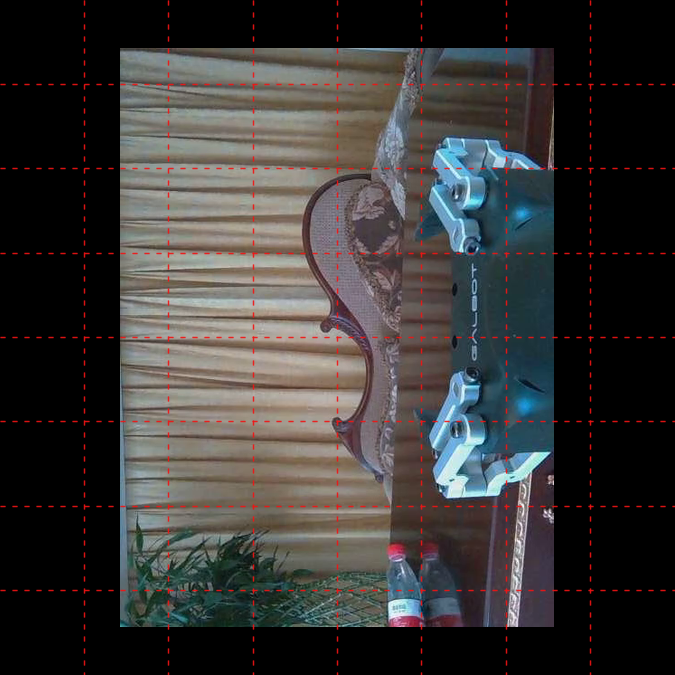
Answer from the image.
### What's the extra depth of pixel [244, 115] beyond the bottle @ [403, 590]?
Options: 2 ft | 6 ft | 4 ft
6 ft

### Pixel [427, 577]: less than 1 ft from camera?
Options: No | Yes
No

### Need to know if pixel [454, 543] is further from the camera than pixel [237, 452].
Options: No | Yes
No

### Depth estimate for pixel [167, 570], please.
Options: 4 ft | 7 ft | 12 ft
7 ft

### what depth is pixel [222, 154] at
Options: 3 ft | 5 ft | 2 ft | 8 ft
8 ft

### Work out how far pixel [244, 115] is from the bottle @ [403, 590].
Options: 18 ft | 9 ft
9 ft

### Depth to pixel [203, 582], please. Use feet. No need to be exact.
6 ft

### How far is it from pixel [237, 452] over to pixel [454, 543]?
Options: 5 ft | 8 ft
8 ft

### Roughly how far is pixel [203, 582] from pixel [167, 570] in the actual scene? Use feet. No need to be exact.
1 ft

